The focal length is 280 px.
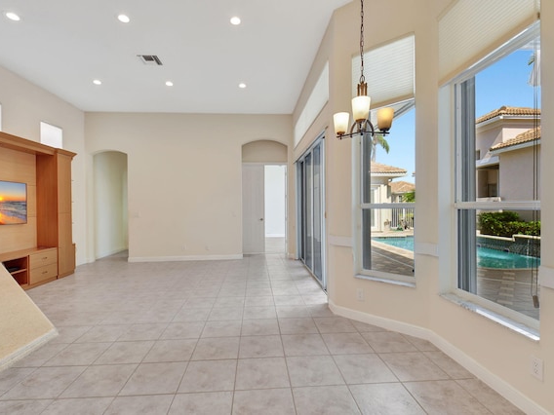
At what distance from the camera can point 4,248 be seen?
4.71m

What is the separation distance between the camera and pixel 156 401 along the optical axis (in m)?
1.99

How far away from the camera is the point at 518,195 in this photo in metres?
2.09

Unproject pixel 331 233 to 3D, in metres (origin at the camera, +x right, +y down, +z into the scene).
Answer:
(0.70, 0.33, 3.66)

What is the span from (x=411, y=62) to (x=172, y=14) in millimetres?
2885

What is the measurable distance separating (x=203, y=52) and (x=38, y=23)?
2.07m

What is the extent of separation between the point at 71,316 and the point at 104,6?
382 cm

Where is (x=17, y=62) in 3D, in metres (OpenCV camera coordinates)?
(-4.22, -2.35, 4.57)

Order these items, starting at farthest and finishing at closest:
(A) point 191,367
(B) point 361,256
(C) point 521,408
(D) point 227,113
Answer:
(D) point 227,113 > (B) point 361,256 > (A) point 191,367 > (C) point 521,408

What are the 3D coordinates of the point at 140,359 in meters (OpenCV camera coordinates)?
(-1.23, 1.38, 2.54)

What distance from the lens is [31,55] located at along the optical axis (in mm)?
4357

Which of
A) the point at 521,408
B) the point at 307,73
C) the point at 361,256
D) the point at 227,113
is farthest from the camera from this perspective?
the point at 227,113

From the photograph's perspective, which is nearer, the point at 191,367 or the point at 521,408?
the point at 521,408

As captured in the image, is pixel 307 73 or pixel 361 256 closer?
pixel 361 256

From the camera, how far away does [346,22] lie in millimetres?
3377

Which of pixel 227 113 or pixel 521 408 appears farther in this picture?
pixel 227 113

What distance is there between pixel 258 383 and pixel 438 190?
229 cm

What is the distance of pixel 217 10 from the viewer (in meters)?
3.44

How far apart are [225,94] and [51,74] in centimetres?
308

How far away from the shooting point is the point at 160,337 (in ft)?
9.76

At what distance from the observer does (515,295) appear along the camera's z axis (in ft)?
7.04

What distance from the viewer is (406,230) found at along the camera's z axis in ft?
10.2

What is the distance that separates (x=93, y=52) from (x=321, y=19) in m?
3.45
